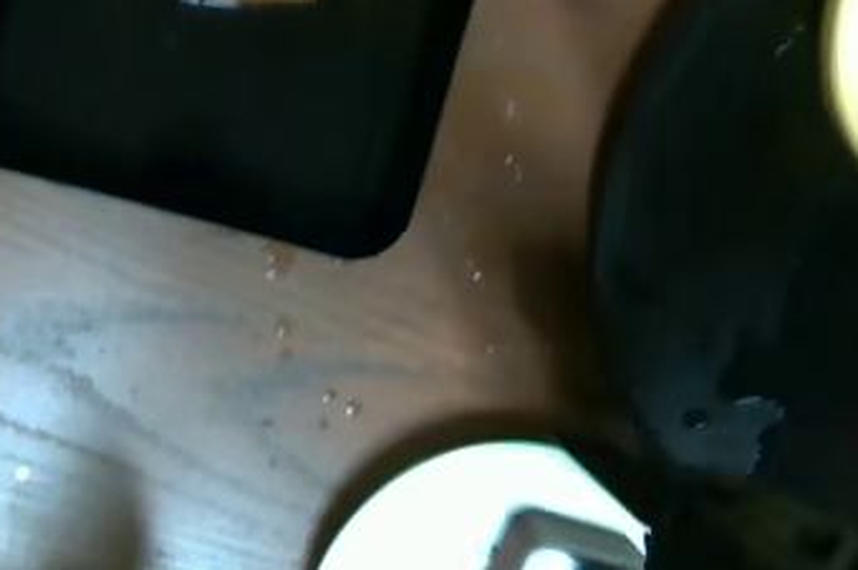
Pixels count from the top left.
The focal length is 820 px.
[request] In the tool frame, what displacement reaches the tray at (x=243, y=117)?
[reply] 28 millimetres left / 34 millimetres down / 269 millimetres forward.
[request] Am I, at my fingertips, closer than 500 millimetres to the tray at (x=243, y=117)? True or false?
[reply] True.
